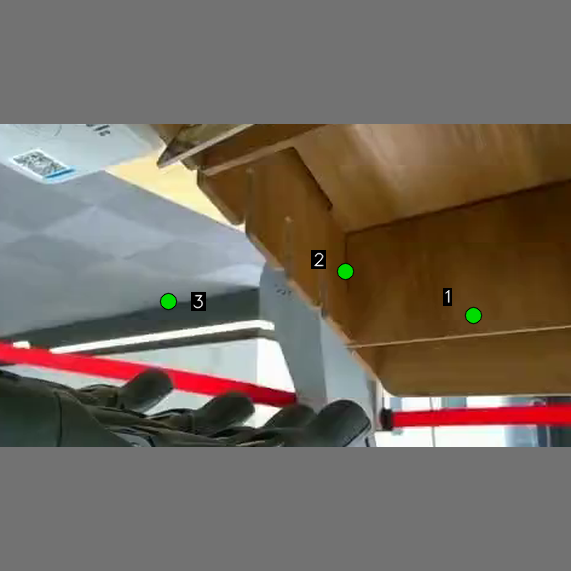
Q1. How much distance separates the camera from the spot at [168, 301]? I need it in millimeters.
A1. I'd estimate 3652 mm.

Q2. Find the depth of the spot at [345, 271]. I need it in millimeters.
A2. The camera is 230 mm from the spot at [345, 271].

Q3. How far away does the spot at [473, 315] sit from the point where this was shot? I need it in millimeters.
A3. Looks like 198 mm.

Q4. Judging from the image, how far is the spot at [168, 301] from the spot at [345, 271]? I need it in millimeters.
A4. Around 3531 mm, point to point.

